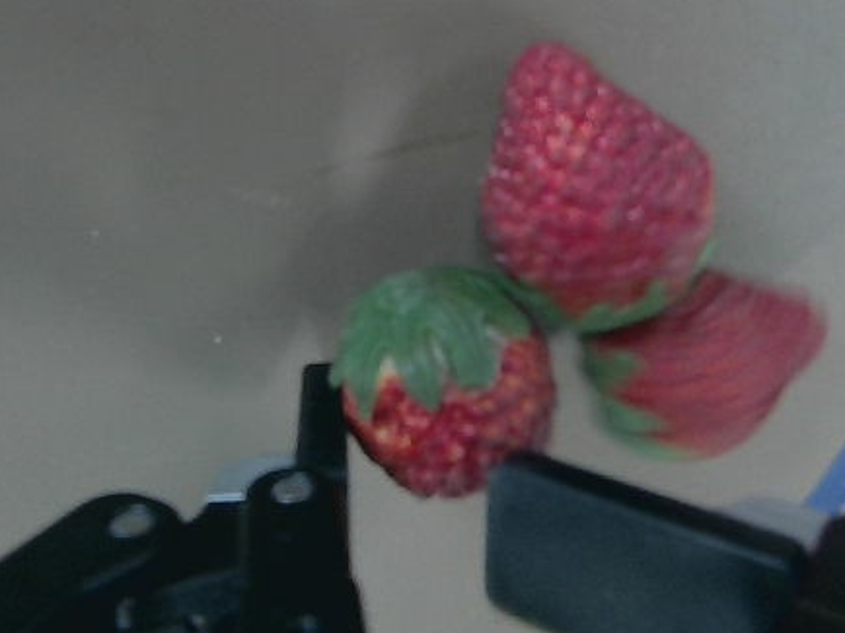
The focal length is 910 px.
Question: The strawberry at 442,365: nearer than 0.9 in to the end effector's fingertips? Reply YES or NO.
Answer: NO

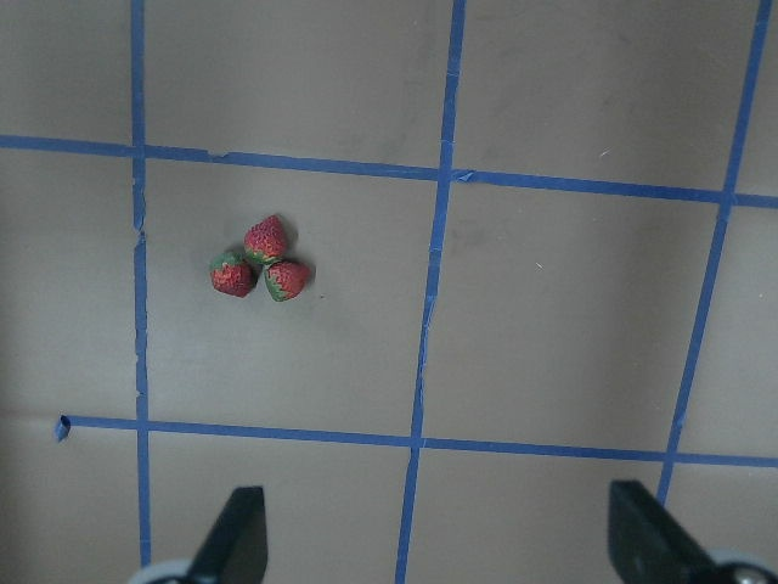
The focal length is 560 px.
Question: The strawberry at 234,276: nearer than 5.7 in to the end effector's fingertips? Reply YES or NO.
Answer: NO

